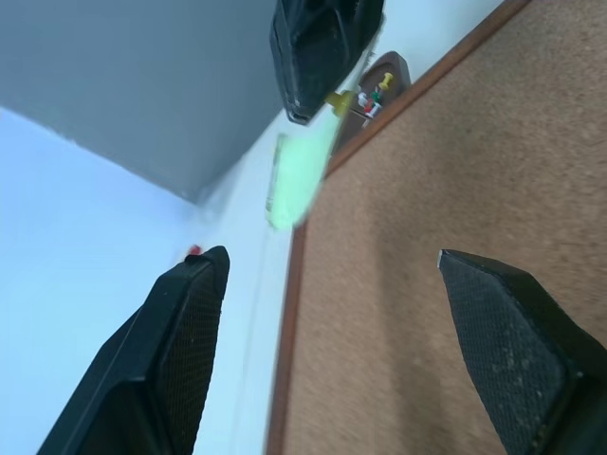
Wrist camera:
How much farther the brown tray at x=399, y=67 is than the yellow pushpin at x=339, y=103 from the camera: 18.1 centimetres.
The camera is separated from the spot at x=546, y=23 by 18.0 centimetres.
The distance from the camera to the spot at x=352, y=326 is 20.0 centimetres.
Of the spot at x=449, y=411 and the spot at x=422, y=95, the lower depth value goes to the spot at x=449, y=411.
